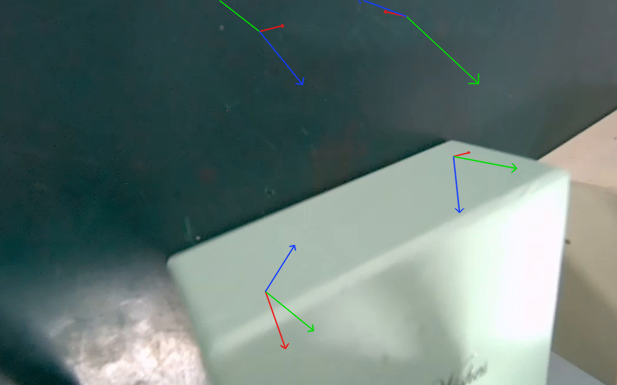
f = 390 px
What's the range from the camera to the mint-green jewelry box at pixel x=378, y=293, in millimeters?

approx. 74 mm

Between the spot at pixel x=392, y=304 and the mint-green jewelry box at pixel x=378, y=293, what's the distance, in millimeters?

approx. 5 mm

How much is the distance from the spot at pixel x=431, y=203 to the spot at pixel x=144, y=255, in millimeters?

approx. 66 mm

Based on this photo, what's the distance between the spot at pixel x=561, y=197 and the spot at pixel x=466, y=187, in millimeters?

approx. 23 mm

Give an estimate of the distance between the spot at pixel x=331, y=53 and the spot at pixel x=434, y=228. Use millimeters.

approx. 46 mm

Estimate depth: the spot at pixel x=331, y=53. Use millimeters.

approx. 97 mm

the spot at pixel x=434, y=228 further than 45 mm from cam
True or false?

true

